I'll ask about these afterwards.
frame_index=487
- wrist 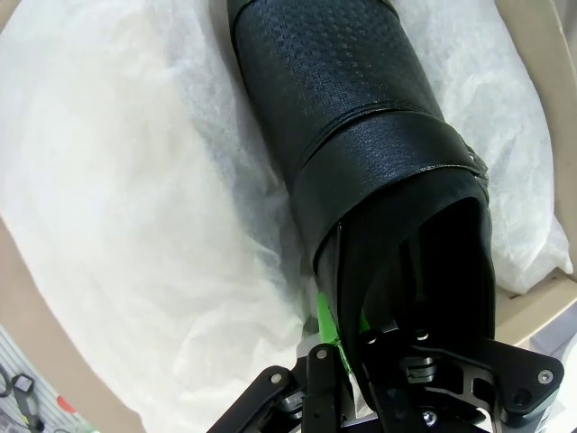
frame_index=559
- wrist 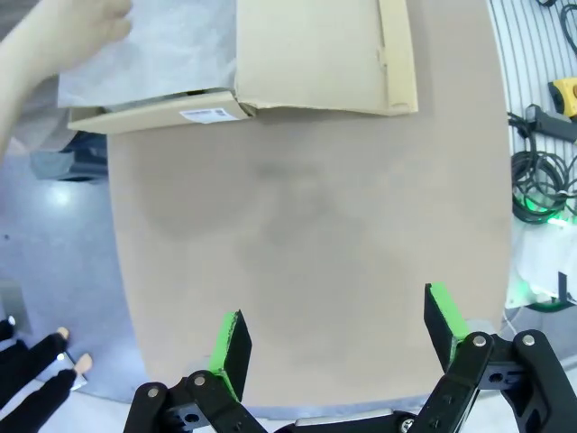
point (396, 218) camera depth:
426 mm
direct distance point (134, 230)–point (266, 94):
284 mm
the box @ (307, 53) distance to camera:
325 mm
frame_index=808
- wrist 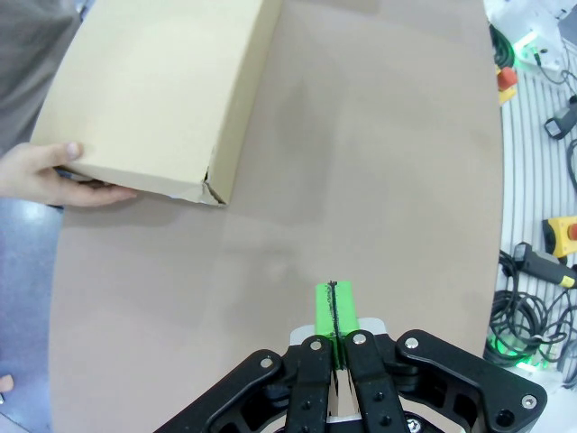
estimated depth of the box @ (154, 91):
261 mm
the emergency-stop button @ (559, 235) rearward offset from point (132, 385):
124 mm
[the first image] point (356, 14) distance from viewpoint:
104 mm
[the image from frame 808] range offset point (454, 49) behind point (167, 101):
155 mm
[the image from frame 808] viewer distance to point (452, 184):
393 mm
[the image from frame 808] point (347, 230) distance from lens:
382 mm
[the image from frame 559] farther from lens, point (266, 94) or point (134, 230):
point (134, 230)
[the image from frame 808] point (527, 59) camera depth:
531 mm
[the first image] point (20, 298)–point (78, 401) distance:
154 mm
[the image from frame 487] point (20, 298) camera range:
256 mm
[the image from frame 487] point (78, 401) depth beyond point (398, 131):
217 mm
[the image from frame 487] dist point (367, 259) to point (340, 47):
75 mm
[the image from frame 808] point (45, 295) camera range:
1183 mm
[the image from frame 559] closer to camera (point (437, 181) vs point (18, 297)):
point (437, 181)
